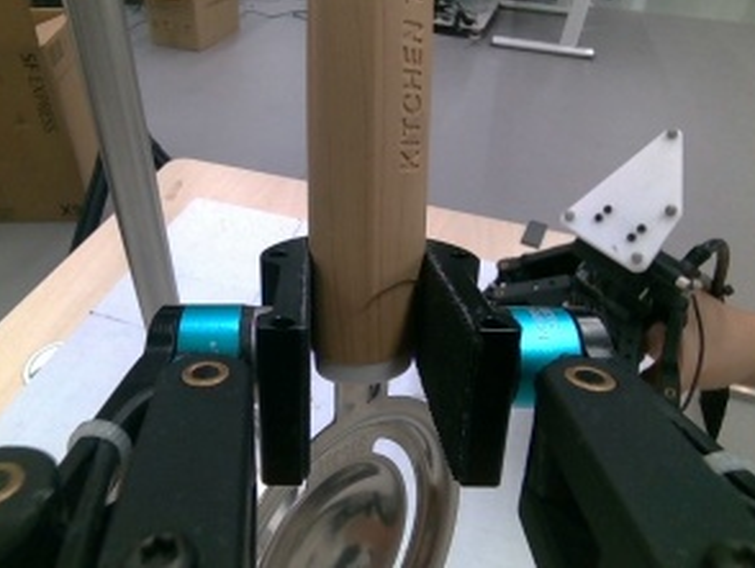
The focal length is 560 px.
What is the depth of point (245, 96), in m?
2.258
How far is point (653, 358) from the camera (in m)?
0.329
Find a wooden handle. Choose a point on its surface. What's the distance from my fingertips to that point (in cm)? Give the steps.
Where the fingertips would meet: pixel (358, 296), depth ~ 11.4 cm
Wooden handle: pixel (368, 14), depth ~ 8.8 cm
Forward = object depth - fingertip depth = 8.8 - 11.4 = -2.6 cm
Right of the fingertips ~ 0.0 cm
Down from the fingertips ~ -4.6 cm
Straight-line distance = sqrt(forward**2 + right**2 + down**2) = sqrt((-2.6)**2 + 0.0**2 + (-4.6)**2) = 5.3 cm
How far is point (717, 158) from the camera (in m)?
2.021
